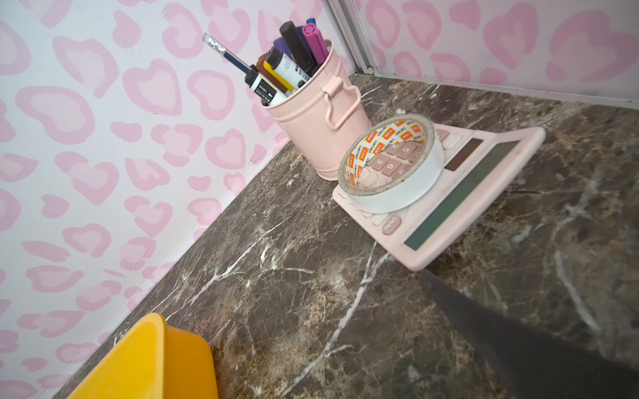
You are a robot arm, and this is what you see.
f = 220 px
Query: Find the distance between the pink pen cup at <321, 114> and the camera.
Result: Maybe 0.227 m.
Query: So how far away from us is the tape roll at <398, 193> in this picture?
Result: Roughly 0.175 m from the viewpoint.
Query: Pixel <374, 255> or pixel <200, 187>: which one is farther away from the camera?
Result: I'd go with pixel <200, 187>.
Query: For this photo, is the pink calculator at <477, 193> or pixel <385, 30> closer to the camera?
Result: The pink calculator at <477, 193>, I think.
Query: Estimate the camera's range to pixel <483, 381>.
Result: The camera is 0.128 m from pixel <483, 381>.
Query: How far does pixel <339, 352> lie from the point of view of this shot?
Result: Somewhere near 0.179 m.
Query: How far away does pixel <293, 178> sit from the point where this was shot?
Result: 0.369 m or so.
